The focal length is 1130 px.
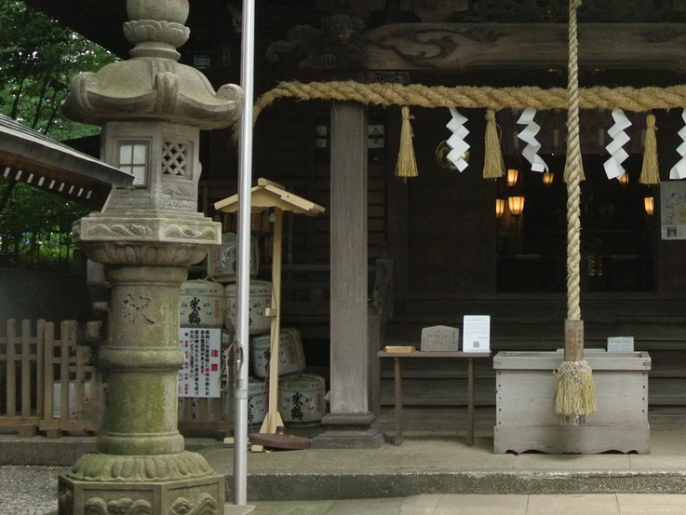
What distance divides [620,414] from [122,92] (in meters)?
4.38

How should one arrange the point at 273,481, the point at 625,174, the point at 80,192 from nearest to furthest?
the point at 80,192
the point at 273,481
the point at 625,174

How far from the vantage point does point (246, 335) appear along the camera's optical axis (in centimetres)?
680

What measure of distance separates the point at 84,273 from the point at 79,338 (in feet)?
12.6

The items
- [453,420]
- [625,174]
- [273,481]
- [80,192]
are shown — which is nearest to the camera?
[80,192]

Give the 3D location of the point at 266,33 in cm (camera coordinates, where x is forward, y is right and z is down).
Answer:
(1095, -69, -212)

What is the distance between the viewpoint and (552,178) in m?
11.9

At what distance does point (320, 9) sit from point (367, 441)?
3.66 m

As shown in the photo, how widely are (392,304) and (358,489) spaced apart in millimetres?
3221

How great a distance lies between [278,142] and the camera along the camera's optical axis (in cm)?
1150

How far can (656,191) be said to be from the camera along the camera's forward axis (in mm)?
11433

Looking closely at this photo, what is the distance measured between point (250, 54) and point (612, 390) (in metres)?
3.64

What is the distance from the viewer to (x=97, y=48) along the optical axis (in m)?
14.6

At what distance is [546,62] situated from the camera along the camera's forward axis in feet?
30.2

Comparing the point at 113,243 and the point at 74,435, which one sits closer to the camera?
the point at 113,243

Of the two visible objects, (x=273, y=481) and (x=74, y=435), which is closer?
(x=273, y=481)

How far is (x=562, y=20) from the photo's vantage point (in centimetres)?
909

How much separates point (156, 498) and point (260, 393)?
418 centimetres

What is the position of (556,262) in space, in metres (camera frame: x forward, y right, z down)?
(12.09, 2.31, 0.05)

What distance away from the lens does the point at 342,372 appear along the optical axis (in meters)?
9.14

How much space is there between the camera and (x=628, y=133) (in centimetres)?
965

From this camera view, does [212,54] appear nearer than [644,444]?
No

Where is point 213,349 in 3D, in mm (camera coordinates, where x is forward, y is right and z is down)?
(9889, -1032, 761)
